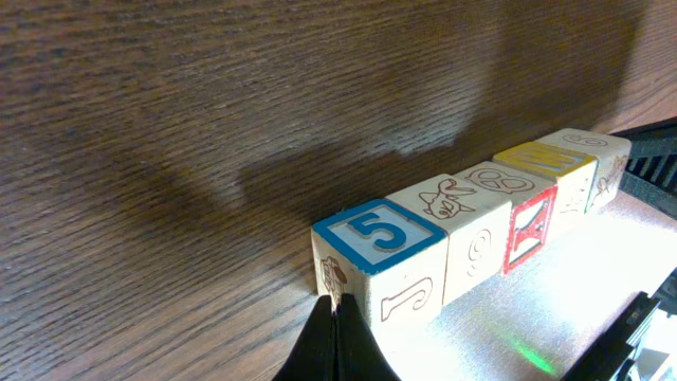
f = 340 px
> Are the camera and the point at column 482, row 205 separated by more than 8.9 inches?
Nope.
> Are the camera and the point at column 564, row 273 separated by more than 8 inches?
Yep.
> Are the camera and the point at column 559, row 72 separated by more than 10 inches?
Nope.
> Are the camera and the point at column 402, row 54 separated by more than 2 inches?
Yep.
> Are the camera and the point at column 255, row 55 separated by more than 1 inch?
Yep.
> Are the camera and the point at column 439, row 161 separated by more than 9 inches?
Nope.
